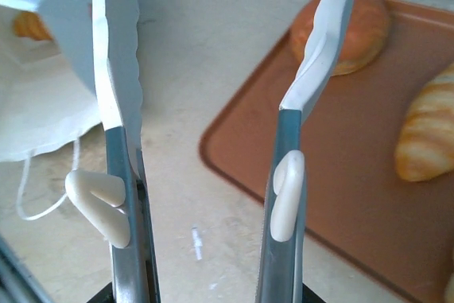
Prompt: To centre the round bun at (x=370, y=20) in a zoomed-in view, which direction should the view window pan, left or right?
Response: Right.

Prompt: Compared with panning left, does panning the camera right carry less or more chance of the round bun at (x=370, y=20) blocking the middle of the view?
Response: More.

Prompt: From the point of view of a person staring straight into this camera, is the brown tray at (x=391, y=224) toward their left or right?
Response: Left.

